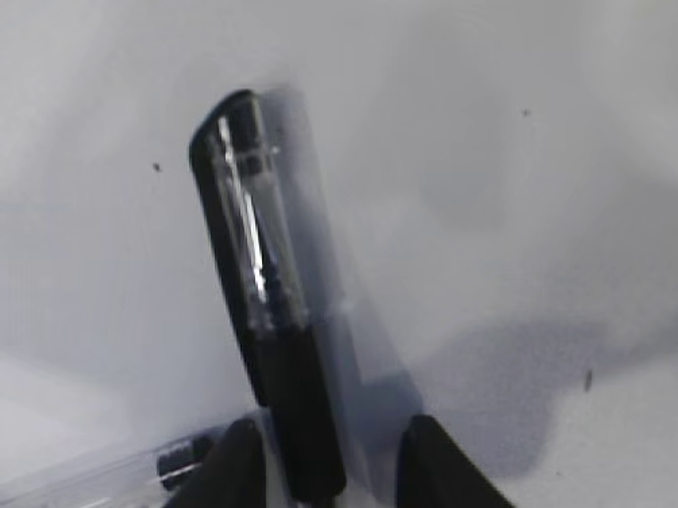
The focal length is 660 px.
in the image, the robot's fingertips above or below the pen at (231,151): Below.
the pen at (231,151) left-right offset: 14 millimeters to the left.
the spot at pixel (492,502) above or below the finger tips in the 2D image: Below.
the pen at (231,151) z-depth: 101 millimeters.
